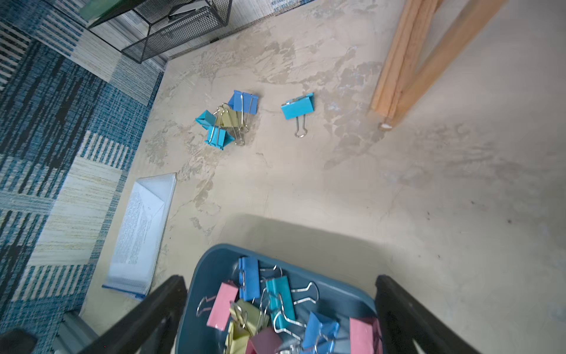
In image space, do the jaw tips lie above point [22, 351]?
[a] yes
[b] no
[a]
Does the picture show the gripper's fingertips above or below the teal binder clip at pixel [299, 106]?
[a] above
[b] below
[b]
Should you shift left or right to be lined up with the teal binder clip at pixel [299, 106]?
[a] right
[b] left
[a]
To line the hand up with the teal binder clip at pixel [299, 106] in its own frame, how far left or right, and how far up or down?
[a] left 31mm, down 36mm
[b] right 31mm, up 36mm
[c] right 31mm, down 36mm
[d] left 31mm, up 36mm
[b]
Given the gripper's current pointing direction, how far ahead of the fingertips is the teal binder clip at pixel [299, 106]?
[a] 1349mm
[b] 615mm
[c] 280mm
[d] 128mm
[c]
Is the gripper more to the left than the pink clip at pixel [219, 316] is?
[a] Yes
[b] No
[b]
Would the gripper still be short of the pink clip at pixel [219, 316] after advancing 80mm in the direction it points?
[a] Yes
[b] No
[a]
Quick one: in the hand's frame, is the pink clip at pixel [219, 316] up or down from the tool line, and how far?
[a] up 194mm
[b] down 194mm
[b]
